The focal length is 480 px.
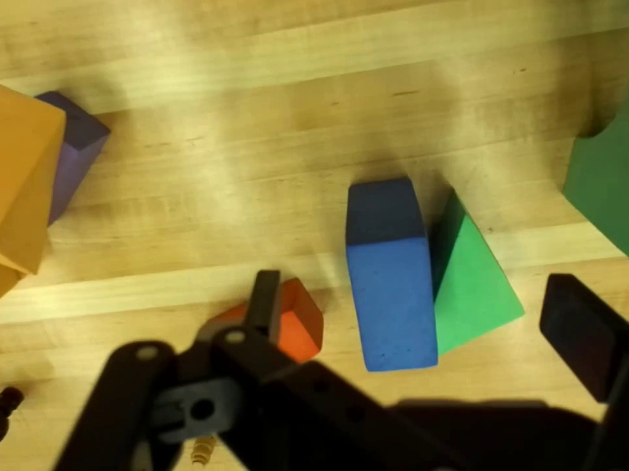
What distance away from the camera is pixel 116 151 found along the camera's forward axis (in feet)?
0.92

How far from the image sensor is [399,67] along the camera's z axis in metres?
0.25

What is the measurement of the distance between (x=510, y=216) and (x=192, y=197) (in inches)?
7.47

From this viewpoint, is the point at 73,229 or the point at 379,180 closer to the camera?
the point at 379,180

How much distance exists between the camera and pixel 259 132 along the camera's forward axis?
27.0 centimetres

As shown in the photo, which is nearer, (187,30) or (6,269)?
(187,30)

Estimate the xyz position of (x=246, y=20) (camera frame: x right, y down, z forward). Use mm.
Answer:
(-35, -110, 246)

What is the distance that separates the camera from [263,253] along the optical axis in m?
0.30

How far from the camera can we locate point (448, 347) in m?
0.28

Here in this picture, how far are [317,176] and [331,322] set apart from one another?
0.10 meters

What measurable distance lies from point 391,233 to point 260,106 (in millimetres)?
106

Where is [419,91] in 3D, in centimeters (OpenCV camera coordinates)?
(5.6, -7.7, 25.4)

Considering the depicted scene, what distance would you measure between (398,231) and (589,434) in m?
0.14

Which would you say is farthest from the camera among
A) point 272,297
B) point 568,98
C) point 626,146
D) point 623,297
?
point 623,297

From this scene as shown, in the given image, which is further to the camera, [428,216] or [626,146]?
[428,216]

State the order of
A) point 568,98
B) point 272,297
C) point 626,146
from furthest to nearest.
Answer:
point 568,98 > point 626,146 > point 272,297

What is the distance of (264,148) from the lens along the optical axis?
0.27m

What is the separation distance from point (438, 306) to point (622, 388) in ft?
0.59

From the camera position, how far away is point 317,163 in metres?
0.28

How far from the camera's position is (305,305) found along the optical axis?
29.8 centimetres

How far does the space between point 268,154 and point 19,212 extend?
0.414 feet

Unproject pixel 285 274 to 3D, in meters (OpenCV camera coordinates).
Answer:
(-0.019, 0.025, 0.310)

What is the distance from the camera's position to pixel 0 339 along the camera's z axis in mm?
353
